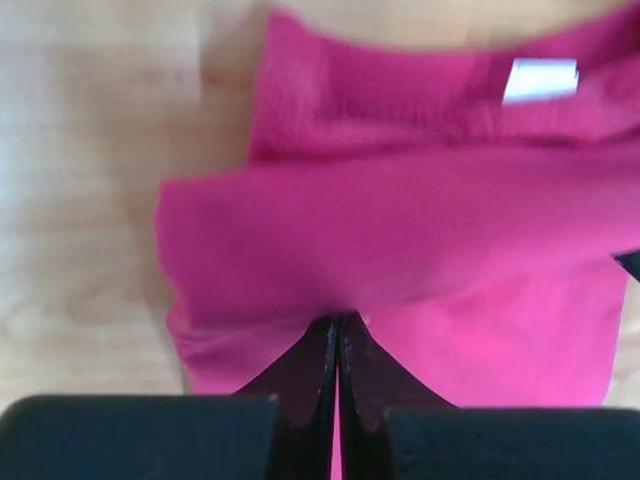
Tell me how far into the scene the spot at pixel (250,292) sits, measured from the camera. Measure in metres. Approx. 0.120 m
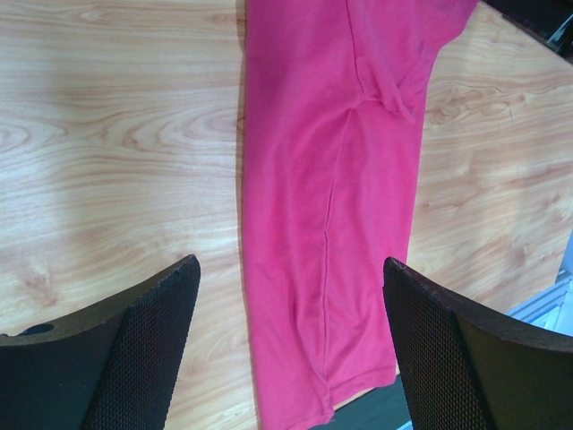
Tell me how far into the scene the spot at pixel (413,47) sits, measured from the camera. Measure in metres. Approx. 0.296 m
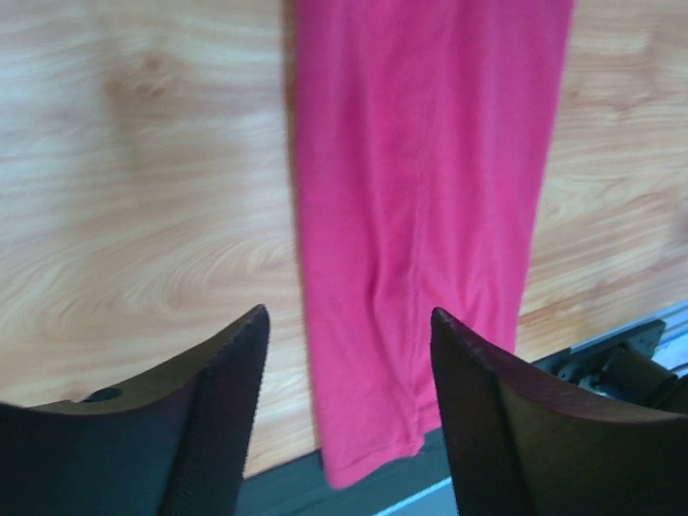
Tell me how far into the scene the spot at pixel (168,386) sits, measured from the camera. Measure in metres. Approx. 0.079 m
